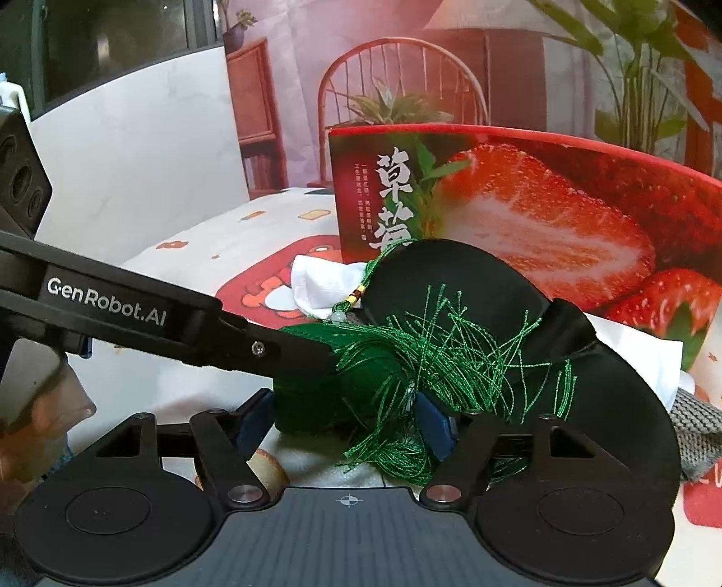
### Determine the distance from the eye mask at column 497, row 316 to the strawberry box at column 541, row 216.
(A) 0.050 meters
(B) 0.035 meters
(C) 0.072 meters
(C) 0.072 meters

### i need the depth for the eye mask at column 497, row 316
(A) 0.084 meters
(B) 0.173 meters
(B) 0.173 meters

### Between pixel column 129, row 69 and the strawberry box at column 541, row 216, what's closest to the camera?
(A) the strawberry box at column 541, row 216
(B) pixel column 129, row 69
(A) the strawberry box at column 541, row 216

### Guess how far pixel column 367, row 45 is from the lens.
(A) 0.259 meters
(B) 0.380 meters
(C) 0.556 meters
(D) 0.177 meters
(C) 0.556 meters

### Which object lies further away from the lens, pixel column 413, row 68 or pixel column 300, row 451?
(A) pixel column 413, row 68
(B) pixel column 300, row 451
(A) pixel column 413, row 68

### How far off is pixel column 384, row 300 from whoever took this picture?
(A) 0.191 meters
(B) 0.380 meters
(A) 0.191 meters

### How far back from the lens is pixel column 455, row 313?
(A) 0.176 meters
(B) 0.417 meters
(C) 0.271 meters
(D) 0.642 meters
(A) 0.176 meters

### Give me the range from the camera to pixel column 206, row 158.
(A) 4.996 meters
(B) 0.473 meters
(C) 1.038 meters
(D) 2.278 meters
(C) 1.038 meters

